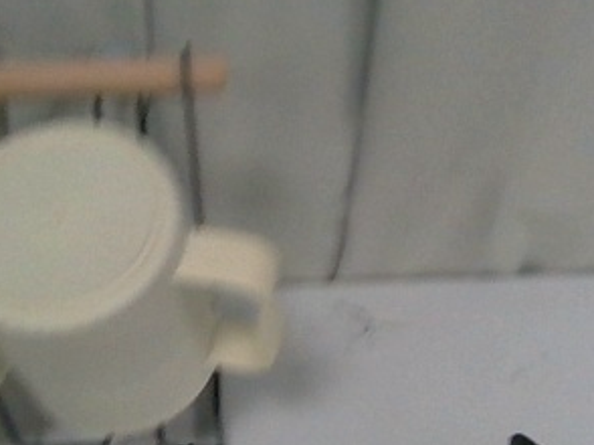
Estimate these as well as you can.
the cup at [114, 302], width
Answer:
7.2 centimetres
Let me know the length of the cup at [114, 302].
Answer:
11.1 centimetres
From where this photo was taken, how far away is the cup at [114, 302]?
Answer:
24.2 centimetres
